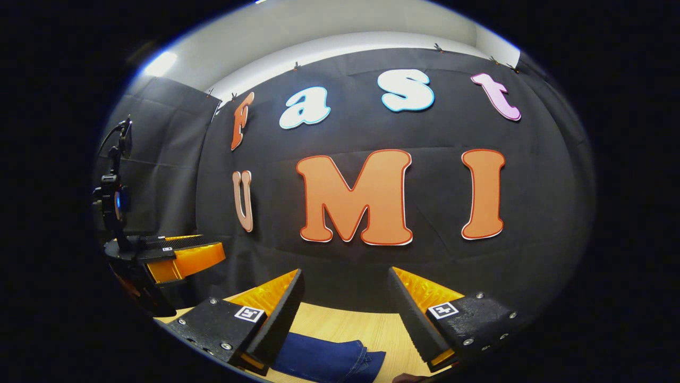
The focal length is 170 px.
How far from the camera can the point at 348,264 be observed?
50.1 centimetres

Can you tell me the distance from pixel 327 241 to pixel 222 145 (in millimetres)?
754

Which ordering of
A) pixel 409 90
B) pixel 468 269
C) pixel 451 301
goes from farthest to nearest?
pixel 409 90 > pixel 468 269 > pixel 451 301

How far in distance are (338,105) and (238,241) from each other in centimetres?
79.8

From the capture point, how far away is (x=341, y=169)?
19.44 inches

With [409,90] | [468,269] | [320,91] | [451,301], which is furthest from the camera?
[320,91]

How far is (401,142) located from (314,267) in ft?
1.784

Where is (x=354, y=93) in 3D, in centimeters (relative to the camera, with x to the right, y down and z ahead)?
(4.8, -40.9, 49.8)

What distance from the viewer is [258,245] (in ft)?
2.065

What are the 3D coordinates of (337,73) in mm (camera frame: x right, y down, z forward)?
(-15, -573, 525)

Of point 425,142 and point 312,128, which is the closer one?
point 425,142

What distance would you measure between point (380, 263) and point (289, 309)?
0.432m

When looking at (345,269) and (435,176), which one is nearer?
(435,176)

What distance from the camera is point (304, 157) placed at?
54.1 cm

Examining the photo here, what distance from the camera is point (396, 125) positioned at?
0.448 metres

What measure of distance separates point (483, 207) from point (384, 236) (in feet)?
1.036

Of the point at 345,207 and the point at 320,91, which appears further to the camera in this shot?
the point at 320,91

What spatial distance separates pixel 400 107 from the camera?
17.57 inches

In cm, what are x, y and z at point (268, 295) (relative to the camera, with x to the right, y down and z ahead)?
(-5.1, 7.8, 9.1)

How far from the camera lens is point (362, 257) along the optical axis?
0.484 meters

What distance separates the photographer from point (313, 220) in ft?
1.718

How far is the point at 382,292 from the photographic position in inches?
18.82

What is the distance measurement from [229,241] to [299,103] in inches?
31.52
